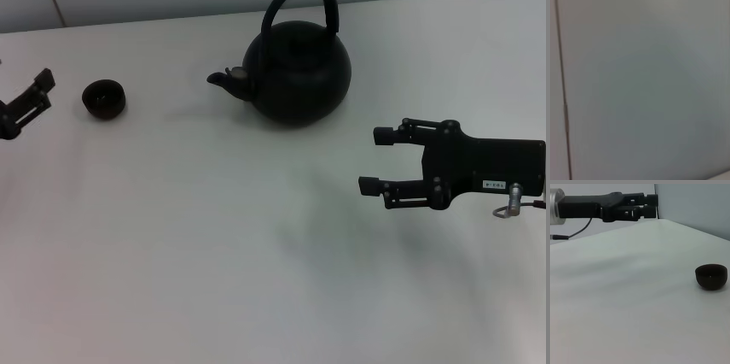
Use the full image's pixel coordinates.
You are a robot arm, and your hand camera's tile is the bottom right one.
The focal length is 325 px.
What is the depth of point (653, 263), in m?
0.656
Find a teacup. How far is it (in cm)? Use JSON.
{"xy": [711, 276], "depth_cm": 50.9}
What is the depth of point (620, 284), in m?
0.572
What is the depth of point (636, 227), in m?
0.928
